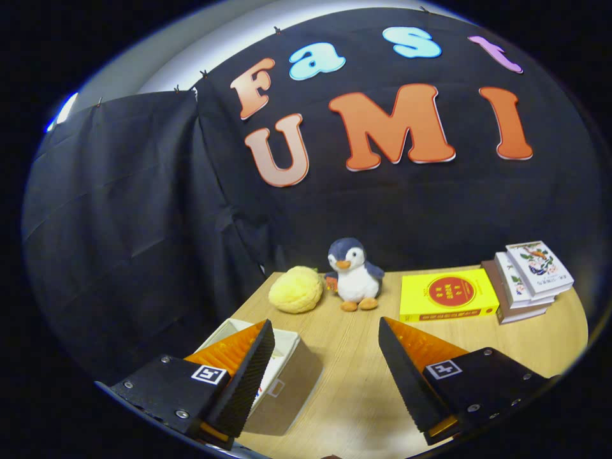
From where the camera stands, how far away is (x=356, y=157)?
25.96 inches

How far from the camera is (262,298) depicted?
2.389 ft

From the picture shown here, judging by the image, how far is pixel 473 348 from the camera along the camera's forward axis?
10.20 inches

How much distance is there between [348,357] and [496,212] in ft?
2.159

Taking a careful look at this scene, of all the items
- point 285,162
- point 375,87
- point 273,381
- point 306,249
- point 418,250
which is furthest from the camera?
point 306,249

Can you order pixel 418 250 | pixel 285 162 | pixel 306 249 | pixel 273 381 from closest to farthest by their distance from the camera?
pixel 273 381
pixel 418 250
pixel 285 162
pixel 306 249

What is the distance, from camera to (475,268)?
513 mm

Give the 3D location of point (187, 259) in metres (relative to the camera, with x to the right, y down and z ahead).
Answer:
(-0.625, 0.173, 0.966)

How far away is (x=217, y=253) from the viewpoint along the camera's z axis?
1.071m

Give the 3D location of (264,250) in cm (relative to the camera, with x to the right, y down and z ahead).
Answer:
(-22.9, 13.1, 111.8)

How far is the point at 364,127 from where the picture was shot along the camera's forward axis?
59.6 cm

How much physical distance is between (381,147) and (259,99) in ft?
1.993

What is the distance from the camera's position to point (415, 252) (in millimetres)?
678

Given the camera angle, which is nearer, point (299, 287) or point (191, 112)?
point (299, 287)

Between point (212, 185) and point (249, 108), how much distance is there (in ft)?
1.681

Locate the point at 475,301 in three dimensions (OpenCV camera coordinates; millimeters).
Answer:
(408, 199, 355)

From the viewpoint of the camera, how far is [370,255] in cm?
78.6

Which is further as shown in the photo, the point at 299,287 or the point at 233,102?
the point at 233,102

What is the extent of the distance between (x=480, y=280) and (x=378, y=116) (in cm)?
65.0

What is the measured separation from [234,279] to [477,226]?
1203 millimetres

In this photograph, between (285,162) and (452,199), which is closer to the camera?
(452,199)

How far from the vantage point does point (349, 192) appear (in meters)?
0.732

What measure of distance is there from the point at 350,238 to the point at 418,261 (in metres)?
0.334
